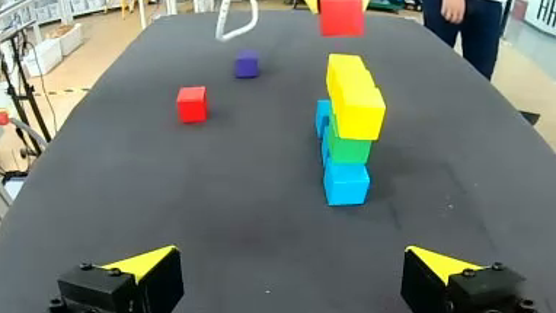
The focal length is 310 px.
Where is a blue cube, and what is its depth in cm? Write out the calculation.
Position in the image: (347, 182)
Opposite edges: (325, 182), (368, 182)
Size in the image = 368 - 325 = 43 px
True size ~ 3.5 cm
Distance from the camera = focal length * true size / size in the image = 310 * 3.5 / 43 = 25.2 cm
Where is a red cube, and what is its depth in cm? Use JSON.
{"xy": [341, 9], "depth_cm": 21.0}
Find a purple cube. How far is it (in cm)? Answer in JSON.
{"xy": [246, 63], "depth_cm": 40.9}
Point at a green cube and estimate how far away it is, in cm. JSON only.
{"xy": [344, 150], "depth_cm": 23.8}
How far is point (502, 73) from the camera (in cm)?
260.6
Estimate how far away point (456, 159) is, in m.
0.310
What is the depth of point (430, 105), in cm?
39.6
